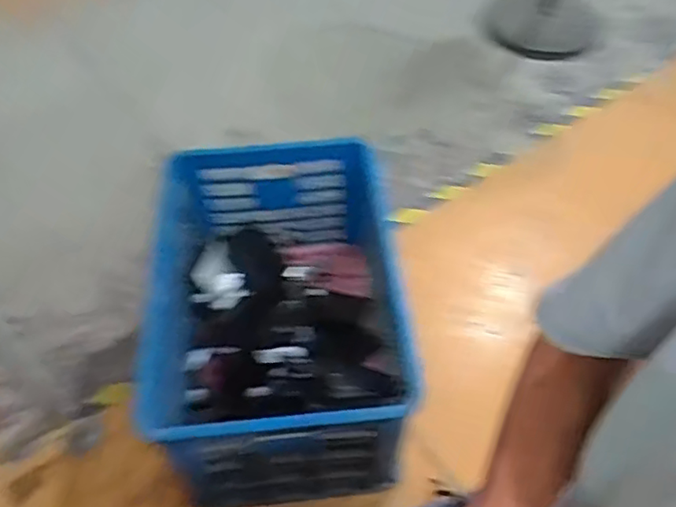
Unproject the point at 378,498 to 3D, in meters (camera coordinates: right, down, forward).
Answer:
(0.078, 0.474, 1.152)

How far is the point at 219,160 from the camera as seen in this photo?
122.4 cm

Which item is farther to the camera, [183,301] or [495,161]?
[495,161]

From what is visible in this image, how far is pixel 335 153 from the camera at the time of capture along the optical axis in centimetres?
128.0

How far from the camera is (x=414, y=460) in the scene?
3.860ft

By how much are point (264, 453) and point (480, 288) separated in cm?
71.4

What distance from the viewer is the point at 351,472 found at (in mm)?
1069

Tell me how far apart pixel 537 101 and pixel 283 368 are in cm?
118.4

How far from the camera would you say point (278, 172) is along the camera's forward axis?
125.8 cm

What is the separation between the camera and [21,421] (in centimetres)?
115.0

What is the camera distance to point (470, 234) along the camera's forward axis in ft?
4.97

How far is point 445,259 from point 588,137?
0.59 meters

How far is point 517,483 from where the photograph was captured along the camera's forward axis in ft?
1.07

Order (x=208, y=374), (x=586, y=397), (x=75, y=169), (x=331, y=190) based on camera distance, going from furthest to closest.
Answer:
1. (x=75, y=169)
2. (x=331, y=190)
3. (x=208, y=374)
4. (x=586, y=397)

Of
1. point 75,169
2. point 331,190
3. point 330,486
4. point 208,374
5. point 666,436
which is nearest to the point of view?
point 666,436

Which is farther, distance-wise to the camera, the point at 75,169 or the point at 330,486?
the point at 75,169

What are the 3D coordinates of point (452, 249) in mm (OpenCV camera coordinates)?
(289, -9, 1495)

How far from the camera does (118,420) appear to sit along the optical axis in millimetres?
1249

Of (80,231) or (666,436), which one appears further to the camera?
(80,231)

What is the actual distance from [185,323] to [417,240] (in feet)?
2.05

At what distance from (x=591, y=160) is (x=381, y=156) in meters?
0.59

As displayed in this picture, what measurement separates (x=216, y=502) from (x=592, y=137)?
135.5cm

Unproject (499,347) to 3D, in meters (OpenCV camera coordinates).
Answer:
(0.361, 0.210, 1.333)
